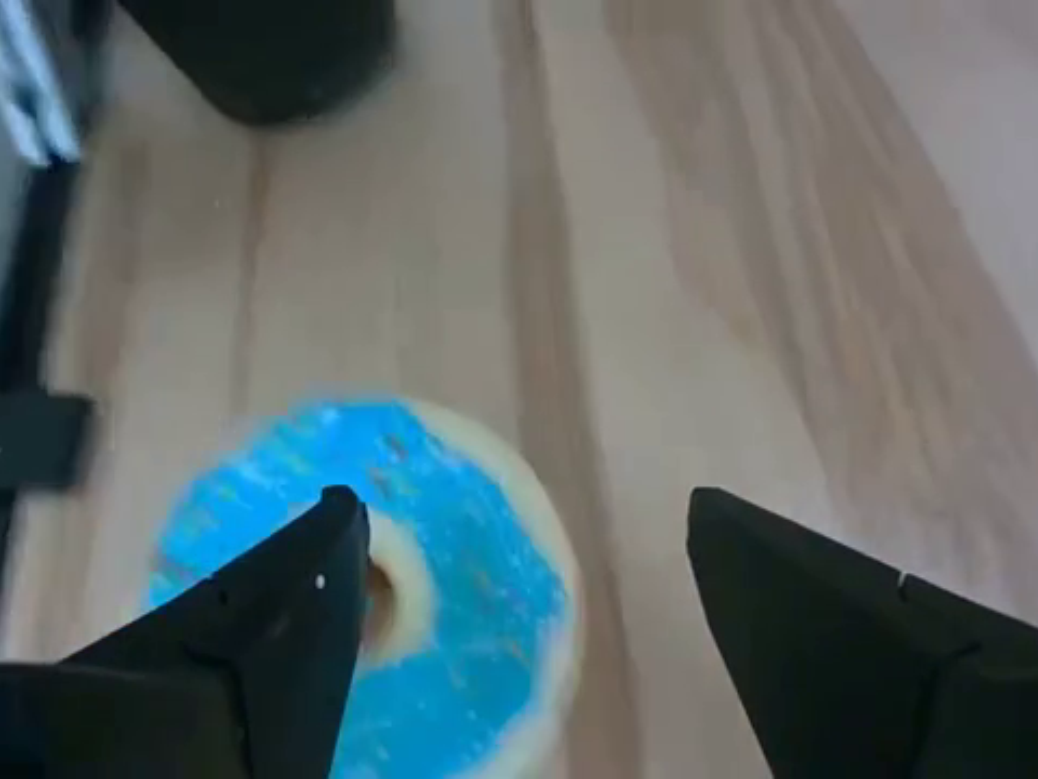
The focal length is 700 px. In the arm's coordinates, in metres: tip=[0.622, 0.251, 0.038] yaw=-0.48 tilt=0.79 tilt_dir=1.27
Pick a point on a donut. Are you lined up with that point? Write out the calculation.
Donut: pixel (463, 684)
Spot straight below the gripper: (536, 527)
Gap right in the picture ≈ -0.013 m
Gap up in the picture ≈ -0.025 m
Picture right, in the arm's axes = (cos(yaw), sin(yaw)) = (cos(-0.48), sin(-0.48)) = (0.887, -0.462)
Picture up, in the arm's axes = (-sin(yaw), cos(yaw)) = (0.462, 0.887)
Move = gap right · picture right + gap up · picture up = -0.013 · (0.887, -0.462) + (-0.025) · (0.462, 0.887) = (-0.023, -0.016) m
New position = tip + move = (0.622, 0.251) + (-0.023, -0.016) = (0.599, 0.235) m
Distance to move = √((-0.023)² + (-0.016)²) = 0.028 m
Lined up (within 0.02 m)? 0.028 ≥ 0.02, so no
